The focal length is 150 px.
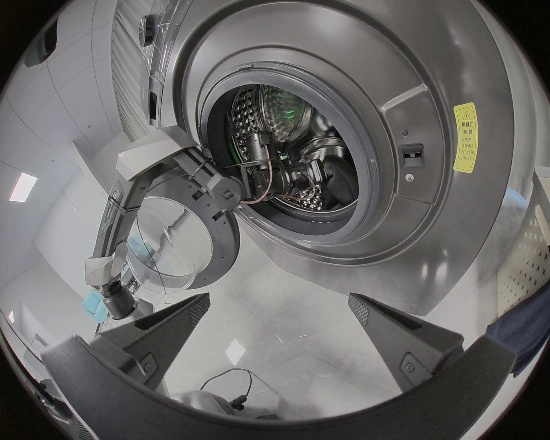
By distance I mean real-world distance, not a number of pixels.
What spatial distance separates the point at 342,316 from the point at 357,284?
171 millimetres

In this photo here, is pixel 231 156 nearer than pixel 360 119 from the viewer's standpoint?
No

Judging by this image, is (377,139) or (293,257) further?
(293,257)

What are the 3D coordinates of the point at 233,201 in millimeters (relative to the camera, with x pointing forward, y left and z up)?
(242, 69, 30)

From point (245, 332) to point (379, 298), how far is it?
1.728 feet

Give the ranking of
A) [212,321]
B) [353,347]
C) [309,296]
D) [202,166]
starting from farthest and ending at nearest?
1. [212,321]
2. [309,296]
3. [353,347]
4. [202,166]

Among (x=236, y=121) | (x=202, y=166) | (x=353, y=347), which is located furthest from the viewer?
(x=353, y=347)

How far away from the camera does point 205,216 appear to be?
37.6cm

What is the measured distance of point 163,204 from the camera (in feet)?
1.065

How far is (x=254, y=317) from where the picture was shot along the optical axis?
0.569 m

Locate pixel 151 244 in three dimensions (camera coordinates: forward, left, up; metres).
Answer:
(0.362, 0.369, -0.075)

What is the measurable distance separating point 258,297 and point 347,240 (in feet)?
1.820

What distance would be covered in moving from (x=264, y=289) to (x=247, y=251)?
13.07 inches

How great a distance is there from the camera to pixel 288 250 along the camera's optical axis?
411 millimetres

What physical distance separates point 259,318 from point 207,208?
1.620 feet

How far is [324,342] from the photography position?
372mm

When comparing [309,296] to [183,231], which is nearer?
[183,231]

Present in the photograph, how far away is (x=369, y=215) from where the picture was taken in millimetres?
166

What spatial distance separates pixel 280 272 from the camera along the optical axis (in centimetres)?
68.2

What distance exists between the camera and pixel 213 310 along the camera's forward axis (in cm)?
70.6

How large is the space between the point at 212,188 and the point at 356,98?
0.694 feet

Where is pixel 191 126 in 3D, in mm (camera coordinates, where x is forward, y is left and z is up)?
(243, 167, 185)

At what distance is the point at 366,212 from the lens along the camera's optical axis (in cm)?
16.6
